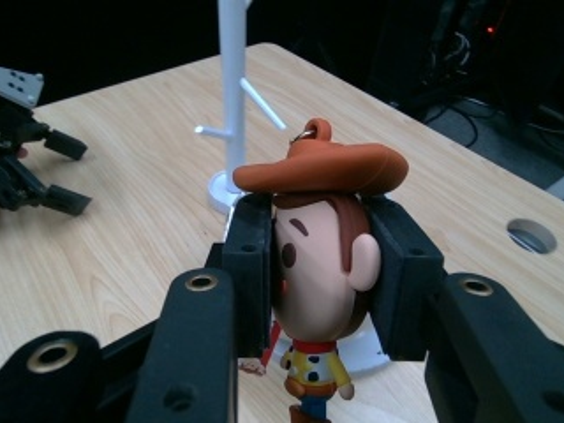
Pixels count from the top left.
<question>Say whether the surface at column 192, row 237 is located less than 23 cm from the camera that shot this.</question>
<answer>No.</answer>
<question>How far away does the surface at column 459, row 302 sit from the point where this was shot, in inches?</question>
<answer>~2.6 in.</answer>
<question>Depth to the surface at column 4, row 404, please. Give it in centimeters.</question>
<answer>~4.9 cm.</answer>
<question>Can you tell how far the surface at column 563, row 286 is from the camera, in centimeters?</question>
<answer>~35.5 cm.</answer>
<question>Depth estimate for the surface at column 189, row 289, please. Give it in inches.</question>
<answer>~2.7 in.</answer>
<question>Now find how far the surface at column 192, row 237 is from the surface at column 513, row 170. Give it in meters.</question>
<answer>~1.511 m.</answer>
